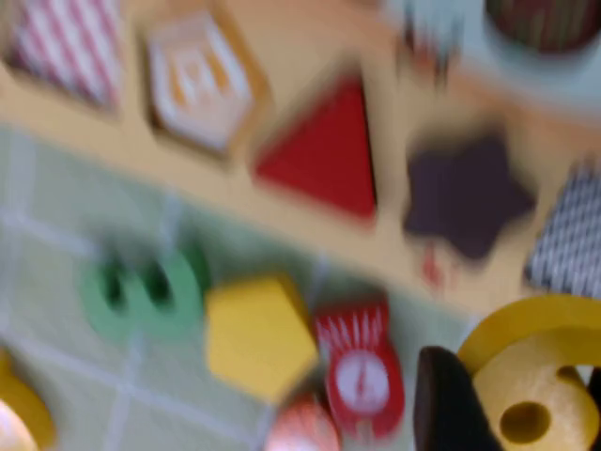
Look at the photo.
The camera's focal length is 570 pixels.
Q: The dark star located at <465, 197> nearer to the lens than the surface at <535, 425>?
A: No.
